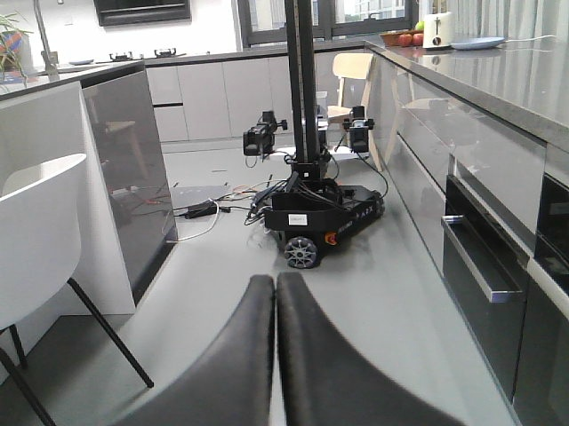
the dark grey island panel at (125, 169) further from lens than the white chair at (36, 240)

yep

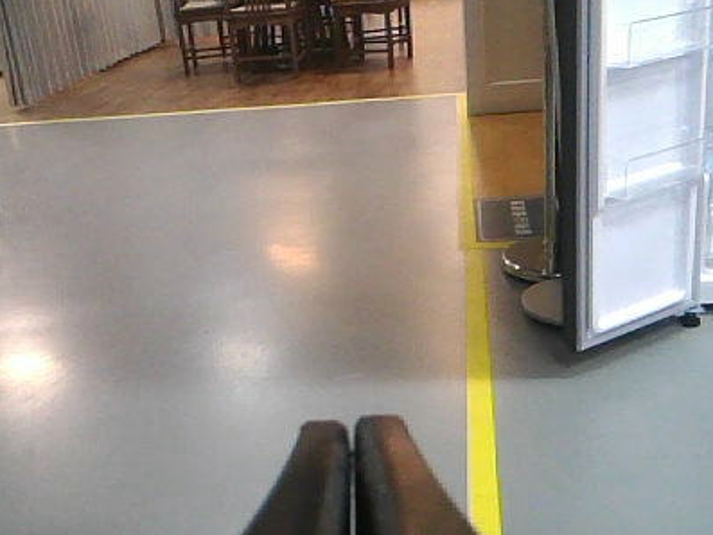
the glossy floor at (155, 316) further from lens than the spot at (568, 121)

yep

